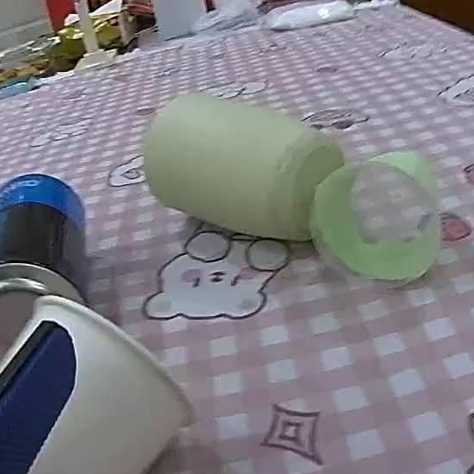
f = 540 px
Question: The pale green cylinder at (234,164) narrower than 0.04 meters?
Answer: No

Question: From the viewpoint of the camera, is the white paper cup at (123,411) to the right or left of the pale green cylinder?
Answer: Left

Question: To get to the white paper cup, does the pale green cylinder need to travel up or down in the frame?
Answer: Down

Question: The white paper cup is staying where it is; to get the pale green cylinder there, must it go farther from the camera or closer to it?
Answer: Closer

